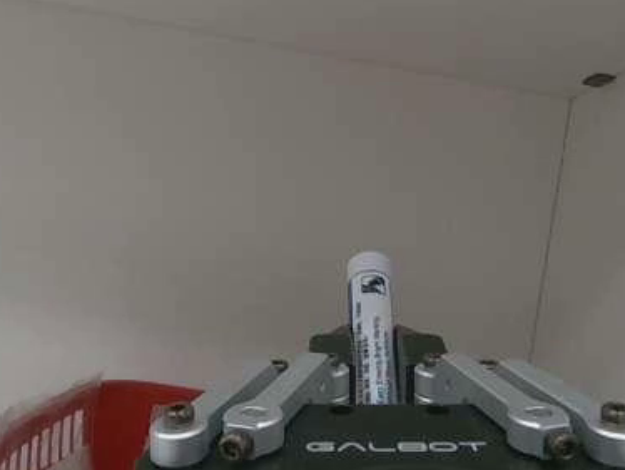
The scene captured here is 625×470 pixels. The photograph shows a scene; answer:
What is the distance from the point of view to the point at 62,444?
0.329 metres

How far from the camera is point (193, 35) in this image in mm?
393

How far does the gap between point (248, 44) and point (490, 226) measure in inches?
7.27

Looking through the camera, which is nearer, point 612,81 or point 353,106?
point 612,81

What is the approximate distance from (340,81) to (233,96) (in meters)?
0.065

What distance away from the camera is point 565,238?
37.0 centimetres

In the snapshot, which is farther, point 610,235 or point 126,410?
point 126,410

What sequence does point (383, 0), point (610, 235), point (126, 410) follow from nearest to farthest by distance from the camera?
point (383, 0)
point (610, 235)
point (126, 410)

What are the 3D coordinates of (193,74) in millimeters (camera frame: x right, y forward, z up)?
(-72, 394, 97)

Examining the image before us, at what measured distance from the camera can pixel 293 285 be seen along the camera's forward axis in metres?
0.397

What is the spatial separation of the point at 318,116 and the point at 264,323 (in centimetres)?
12.9

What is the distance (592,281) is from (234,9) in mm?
231

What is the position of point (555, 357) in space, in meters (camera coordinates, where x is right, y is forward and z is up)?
(0.134, 0.359, -0.067)

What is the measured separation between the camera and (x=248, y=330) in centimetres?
39.7

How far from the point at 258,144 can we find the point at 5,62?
0.523 feet

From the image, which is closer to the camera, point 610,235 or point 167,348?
point 610,235

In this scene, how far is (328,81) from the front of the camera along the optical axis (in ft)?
1.293

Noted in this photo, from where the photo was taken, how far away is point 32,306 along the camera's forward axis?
39.7 centimetres

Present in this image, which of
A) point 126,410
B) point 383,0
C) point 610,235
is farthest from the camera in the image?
point 126,410

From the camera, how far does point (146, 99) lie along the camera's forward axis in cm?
39.5

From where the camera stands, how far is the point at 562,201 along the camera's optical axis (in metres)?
0.385

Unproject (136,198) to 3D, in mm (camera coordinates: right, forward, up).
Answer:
(-105, 396, 22)

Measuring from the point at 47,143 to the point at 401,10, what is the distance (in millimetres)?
228
